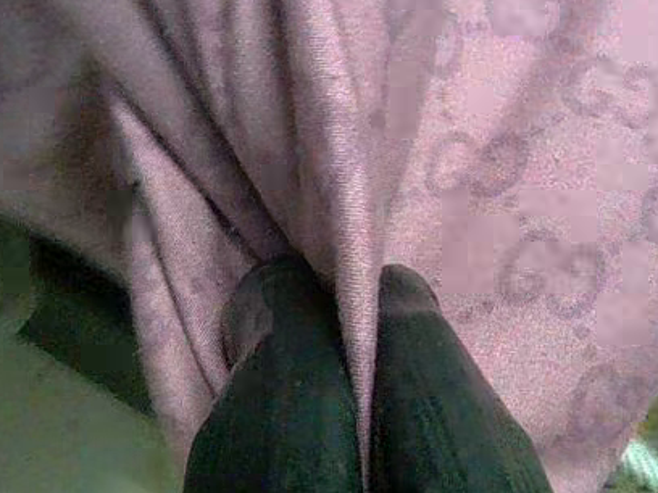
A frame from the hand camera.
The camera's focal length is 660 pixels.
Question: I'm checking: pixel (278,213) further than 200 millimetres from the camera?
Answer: no

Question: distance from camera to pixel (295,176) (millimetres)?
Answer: 82

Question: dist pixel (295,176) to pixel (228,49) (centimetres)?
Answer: 1.8

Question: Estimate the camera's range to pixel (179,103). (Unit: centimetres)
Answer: 9.0

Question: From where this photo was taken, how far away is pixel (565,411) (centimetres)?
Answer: 10.9

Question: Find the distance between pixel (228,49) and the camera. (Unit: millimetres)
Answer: 81

